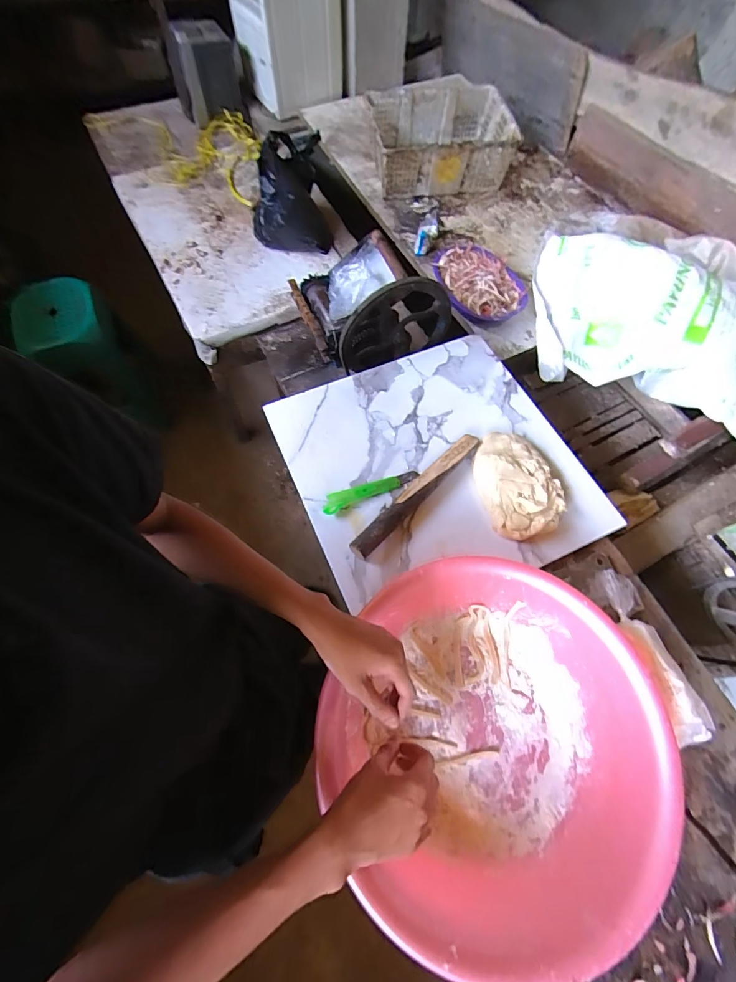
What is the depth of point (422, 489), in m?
0.663
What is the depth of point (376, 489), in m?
0.686
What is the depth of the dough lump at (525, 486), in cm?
68.1
